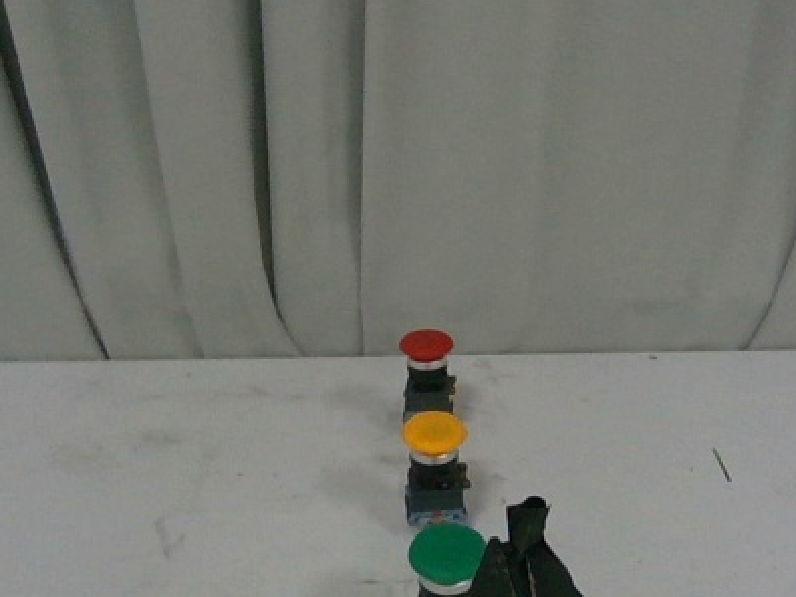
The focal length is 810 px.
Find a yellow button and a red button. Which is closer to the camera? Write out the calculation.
Yellow button: pixel (436, 434), depth ≈ 47.1 cm
Red button: pixel (422, 343), depth ≈ 56.5 cm
Comparison: 47.1 < 56.5
Closer: yellow button
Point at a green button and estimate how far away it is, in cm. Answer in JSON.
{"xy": [444, 553], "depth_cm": 38.2}
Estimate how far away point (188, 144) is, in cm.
57.6
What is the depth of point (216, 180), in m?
0.593
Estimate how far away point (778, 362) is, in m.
0.682
